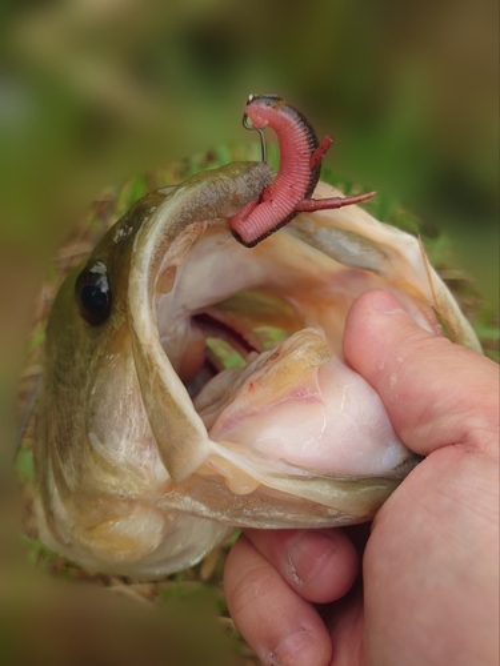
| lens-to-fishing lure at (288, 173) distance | 228 mm. |
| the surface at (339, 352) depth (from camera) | 275 mm. |
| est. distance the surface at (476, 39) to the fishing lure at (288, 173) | 125 mm. |
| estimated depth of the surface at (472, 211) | 333 mm. |
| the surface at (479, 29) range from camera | 316 mm. |
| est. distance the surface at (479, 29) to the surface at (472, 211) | 58 mm. |
